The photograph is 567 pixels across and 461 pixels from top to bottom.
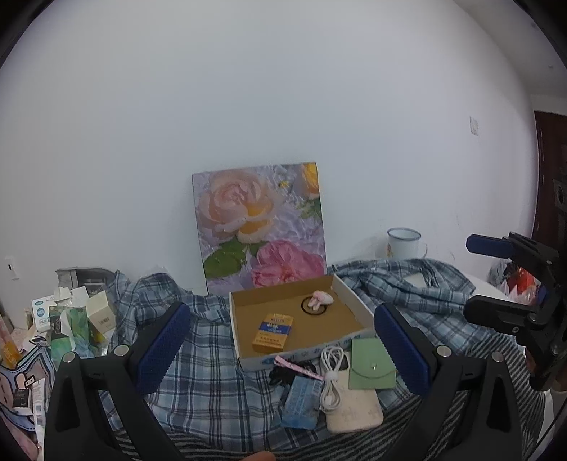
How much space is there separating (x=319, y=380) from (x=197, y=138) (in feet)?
1.773

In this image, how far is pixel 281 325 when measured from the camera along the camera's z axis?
375mm

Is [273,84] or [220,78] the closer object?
[220,78]

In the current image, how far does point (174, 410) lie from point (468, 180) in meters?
1.294

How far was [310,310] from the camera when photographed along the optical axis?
1.437 feet

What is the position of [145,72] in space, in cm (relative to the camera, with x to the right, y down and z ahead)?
(-35.0, -40.7, 37.2)

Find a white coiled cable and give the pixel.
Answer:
(332, 374)

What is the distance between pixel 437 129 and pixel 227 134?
30.63 inches

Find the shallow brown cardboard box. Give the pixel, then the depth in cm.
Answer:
[355,313], 40.9 cm

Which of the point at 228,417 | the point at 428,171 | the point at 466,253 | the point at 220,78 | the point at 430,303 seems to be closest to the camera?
the point at 228,417

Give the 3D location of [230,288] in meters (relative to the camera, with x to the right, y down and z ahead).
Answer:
(-0.126, 0.137, 0.504)

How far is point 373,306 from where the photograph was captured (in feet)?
1.415

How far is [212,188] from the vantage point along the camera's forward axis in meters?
0.487

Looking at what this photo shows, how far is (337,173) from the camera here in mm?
583

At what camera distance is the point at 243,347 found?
13.54 inches

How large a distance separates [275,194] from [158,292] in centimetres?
35.4

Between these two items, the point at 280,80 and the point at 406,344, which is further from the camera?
the point at 280,80

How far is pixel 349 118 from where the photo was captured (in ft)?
1.809

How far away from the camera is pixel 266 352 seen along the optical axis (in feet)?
1.077

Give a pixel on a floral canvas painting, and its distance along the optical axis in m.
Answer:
(261, 227), 0.513 m
